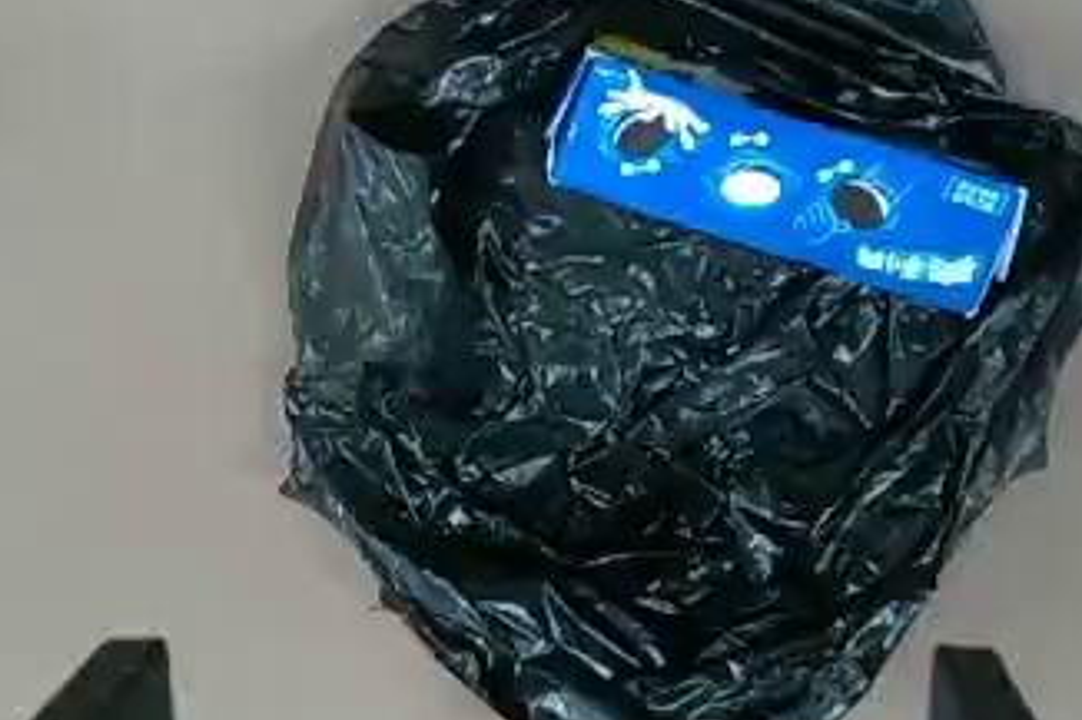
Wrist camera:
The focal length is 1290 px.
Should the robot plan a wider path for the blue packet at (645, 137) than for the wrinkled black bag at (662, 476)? no
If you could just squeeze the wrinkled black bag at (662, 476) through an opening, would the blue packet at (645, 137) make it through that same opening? yes
